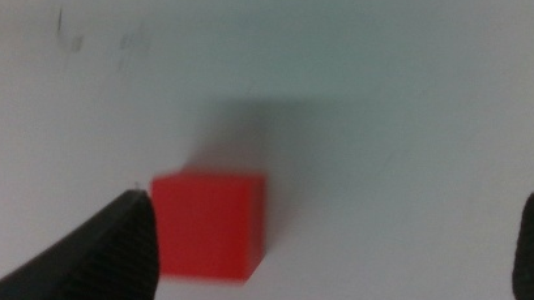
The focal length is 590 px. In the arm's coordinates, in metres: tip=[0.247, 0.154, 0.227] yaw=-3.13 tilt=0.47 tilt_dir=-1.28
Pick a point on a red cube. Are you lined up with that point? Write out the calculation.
Red cube: pixel (206, 201)
Going straight down, the gripper lands at: (366, 172)
Offset right in the picture ≈ -0.077 m
Offset up in the picture ≈ -0.013 m
Picture right, in the arm's axes = (cos(yaw), sin(yaw)) = (cos(-3.13), sin(-3.13)) = (-1.000, -0.012)
Picture up, in the arm's axes = (-sin(yaw), cos(yaw)) = (0.012, -1.000)
Move = offset right × picture right + offset up × picture up = -0.077 × (-1.000, -0.012) + (-0.013) × (0.012, -1.000) = (0.077, 0.014) m
Target = tip + move = (0.247, 0.154) + (0.077, 0.014) = (0.324, 0.168) m
Distance to move = √(0.077² + 0.014²) = 0.078 m
Lined up (within 0.02 m)? 0.078 ≥ 0.02, so no
